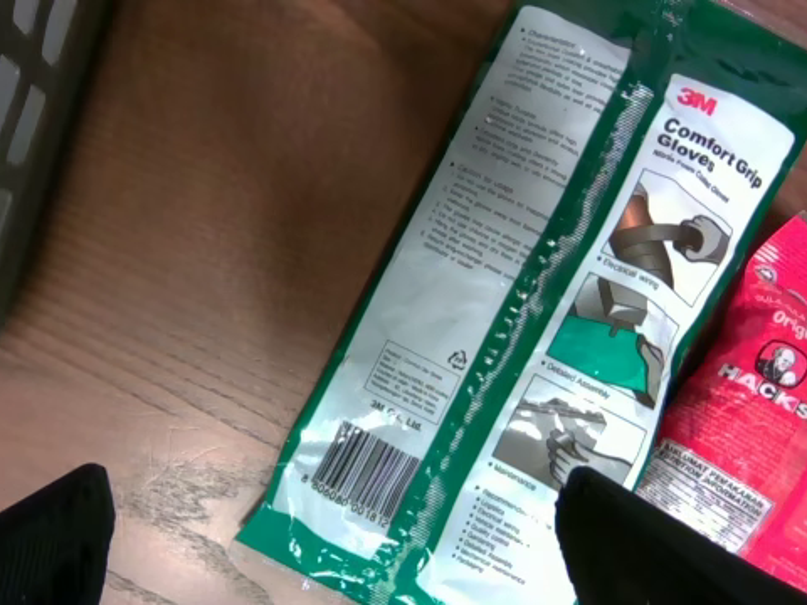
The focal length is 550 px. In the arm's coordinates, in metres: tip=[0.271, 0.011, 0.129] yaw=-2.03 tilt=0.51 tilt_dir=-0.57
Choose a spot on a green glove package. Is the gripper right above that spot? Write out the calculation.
Green glove package: at (639, 115)
Spot straight below the gripper: (303, 403)
Error right in the image: about 0.135 m
Error up in the image: about 0.120 m
Image right, in the arm's axes = (cos(yaw), sin(yaw)) = (cos(-2.03), sin(-2.03)) = (-0.443, -0.896)
Image up, in the arm's axes = (-sin(yaw), cos(yaw)) = (0.896, -0.443)
Move = error right * image right + error up * image up = 0.135 * (-0.443, -0.896) + 0.120 * (0.896, -0.443) = (0.048, -0.174) m
New position = tip + move = (0.271, 0.011) + (0.048, -0.174) = (0.319, -0.163) m
Length of the move = sqrt(0.048^2 + (-0.174)^2) = 0.180 m
Lined up (within 0.02 m)? 0.180 >= 0.02, so no
